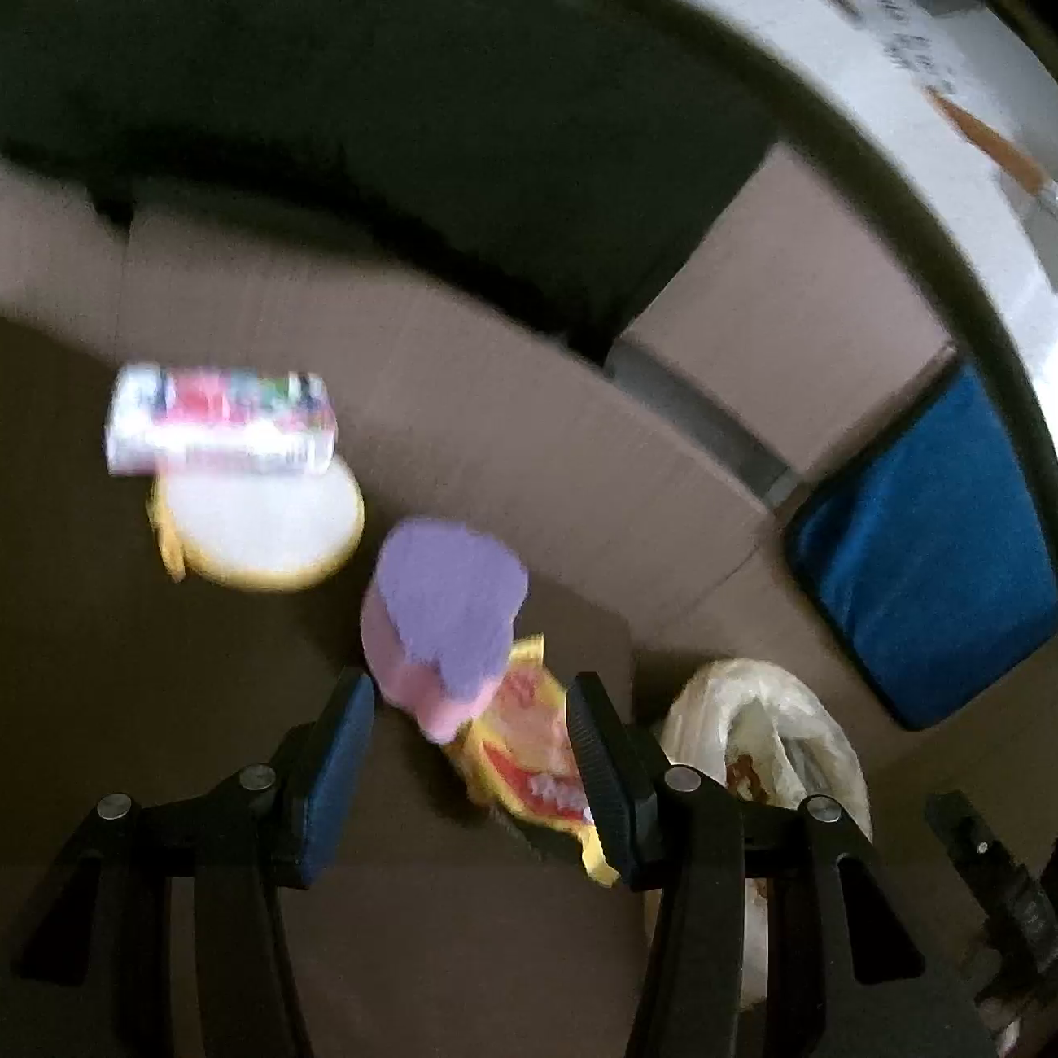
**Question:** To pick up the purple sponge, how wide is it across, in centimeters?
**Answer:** 5.9

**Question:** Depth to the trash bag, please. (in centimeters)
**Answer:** 27.2

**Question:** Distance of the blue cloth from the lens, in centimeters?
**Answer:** 24.3

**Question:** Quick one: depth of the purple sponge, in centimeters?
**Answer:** 19.9

